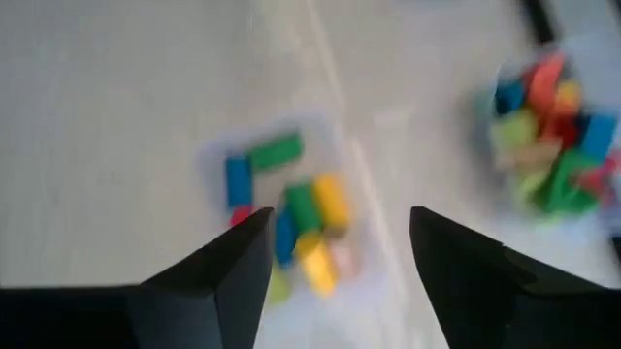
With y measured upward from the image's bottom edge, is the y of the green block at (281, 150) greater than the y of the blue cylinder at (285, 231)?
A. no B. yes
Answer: B
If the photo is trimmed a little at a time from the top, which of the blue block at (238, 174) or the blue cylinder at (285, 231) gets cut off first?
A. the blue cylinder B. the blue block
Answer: B
